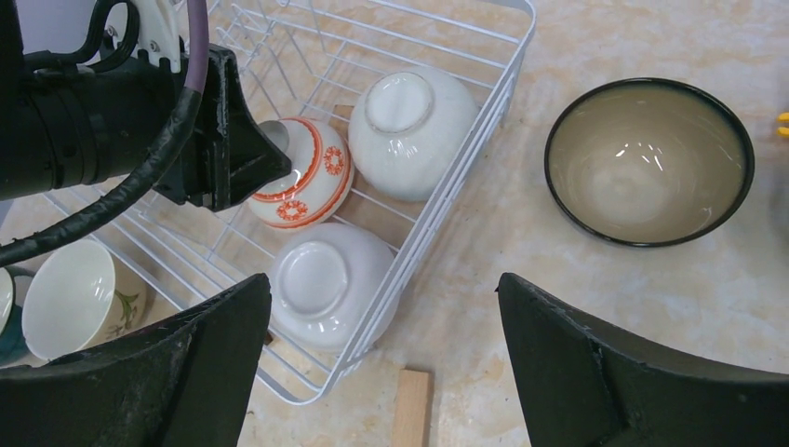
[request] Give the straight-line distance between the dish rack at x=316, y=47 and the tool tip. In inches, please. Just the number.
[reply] 16.2
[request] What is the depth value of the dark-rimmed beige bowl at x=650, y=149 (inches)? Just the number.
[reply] 12.1
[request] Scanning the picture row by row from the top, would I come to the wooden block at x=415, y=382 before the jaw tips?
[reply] no
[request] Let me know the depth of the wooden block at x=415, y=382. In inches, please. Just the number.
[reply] 12.5
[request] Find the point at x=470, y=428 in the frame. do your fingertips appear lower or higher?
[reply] higher
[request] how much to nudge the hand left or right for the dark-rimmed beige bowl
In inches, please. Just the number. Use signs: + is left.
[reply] -8.0
